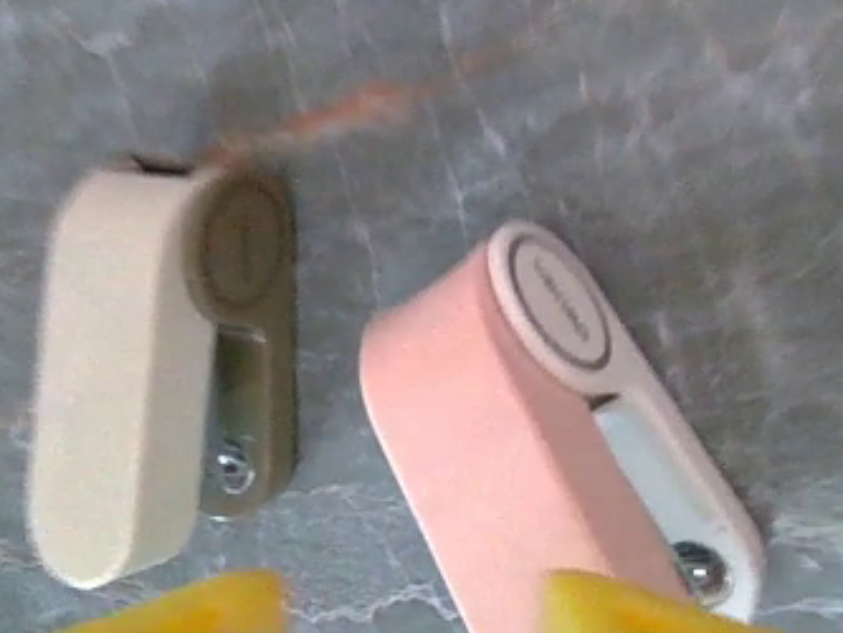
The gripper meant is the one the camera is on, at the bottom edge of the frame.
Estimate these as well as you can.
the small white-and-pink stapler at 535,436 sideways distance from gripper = Right 1.4 cm.
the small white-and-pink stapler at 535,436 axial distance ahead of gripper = 2.5 cm.
